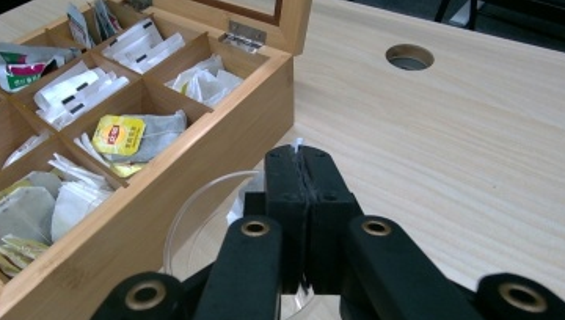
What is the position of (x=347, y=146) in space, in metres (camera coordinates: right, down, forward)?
(0.055, -0.011, 0.292)

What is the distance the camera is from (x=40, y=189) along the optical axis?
199 mm

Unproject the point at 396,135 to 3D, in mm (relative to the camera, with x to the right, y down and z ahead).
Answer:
(98, -21, 299)

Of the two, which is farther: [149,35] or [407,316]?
[149,35]

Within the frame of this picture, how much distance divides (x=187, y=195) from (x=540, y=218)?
0.785 feet

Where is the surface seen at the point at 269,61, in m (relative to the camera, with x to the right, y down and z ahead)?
(-0.010, -0.072, 0.248)

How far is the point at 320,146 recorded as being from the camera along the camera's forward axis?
0.962 ft

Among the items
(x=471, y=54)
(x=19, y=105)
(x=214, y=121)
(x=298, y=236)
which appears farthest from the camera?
(x=471, y=54)

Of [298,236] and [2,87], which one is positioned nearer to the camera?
[298,236]

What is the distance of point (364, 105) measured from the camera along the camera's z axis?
1.065 ft

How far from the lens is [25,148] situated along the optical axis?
0.219 meters

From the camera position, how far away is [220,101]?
22.1 centimetres

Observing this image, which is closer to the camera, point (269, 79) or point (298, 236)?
point (298, 236)

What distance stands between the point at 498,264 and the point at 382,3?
67.94 inches

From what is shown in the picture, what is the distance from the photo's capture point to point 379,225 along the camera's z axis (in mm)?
73

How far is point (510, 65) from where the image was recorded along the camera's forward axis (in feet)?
1.164

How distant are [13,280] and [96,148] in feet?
0.306

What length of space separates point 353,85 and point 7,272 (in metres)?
0.306

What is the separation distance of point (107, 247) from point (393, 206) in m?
0.189

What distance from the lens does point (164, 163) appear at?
190 millimetres

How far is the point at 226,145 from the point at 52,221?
0.376ft

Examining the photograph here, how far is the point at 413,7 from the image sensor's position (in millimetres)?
1647

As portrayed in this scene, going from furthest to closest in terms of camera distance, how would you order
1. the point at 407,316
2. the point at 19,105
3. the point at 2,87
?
the point at 2,87 > the point at 19,105 > the point at 407,316
